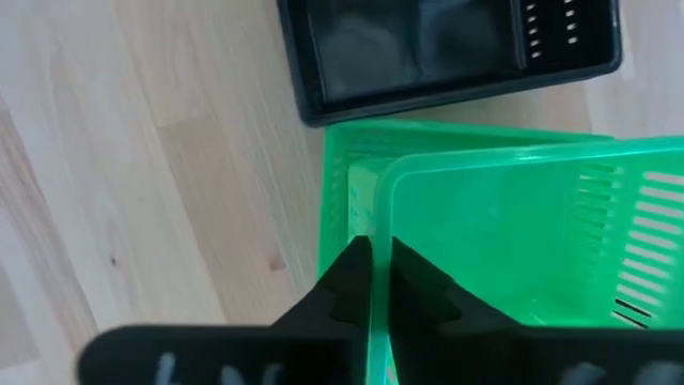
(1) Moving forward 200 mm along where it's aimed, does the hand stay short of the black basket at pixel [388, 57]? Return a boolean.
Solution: false
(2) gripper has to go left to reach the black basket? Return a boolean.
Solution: false
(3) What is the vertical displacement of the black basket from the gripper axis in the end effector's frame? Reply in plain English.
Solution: In the gripper frame, the vertical correction needed to align with the black basket is 57 mm up.
